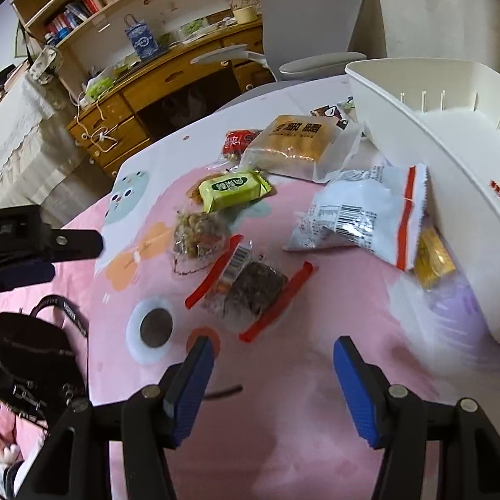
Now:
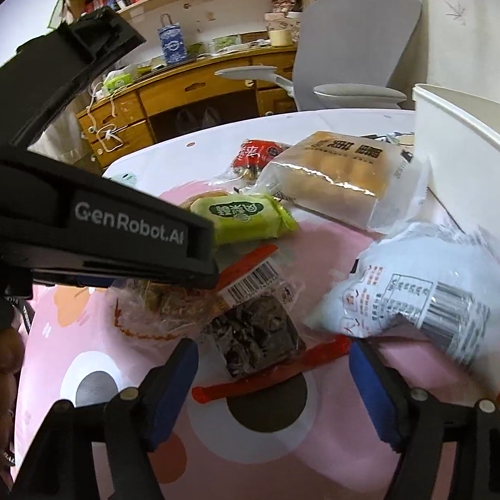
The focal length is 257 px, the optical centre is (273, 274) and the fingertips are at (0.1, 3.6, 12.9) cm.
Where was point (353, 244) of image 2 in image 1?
[308, 192]
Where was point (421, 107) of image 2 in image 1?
[352, 84]
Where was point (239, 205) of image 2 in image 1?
[231, 181]
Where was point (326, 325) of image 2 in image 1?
[295, 245]
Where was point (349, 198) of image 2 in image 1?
[299, 164]
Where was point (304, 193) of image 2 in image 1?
[272, 165]
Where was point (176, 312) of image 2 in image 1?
[208, 252]
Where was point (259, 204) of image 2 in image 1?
[244, 178]
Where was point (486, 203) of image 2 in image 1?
[402, 147]
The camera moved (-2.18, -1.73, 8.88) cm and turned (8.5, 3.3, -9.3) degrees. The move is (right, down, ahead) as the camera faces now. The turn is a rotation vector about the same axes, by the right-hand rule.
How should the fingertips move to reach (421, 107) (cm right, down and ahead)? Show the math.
Match in image 1: (352, 84)
Lens distortion: too large to triangulate
Depth ≈ 15.1 cm
Right of the camera ≈ 12.2 cm
Down from the camera ≈ -13.7 cm
From the fingertips = (right, down, depth) - fingertips = (12.2, -13.7, 15.1) - (0.1, 3.6, 12.9) = (12.1, -17.3, 2.2) cm
Between the fingers? no
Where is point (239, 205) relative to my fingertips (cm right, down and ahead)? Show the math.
Match in image 1: (231, 181)
Lens distortion: too large to triangulate
Depth ≈ 17.2 cm
Right of the camera = (x - centre x) · depth / focal length = (239 - 273) · 17.2 / 257 = -2.3 cm
Down from the camera = (y - centre y) · depth / focal length = (205 - 274) · 17.2 / 257 = -4.6 cm
From the fingertips = (right, down, depth) - fingertips = (-2.3, -4.6, 17.2) - (0.1, 3.6, 12.9) = (-2.4, -8.2, 4.3) cm
Between the fingers? no
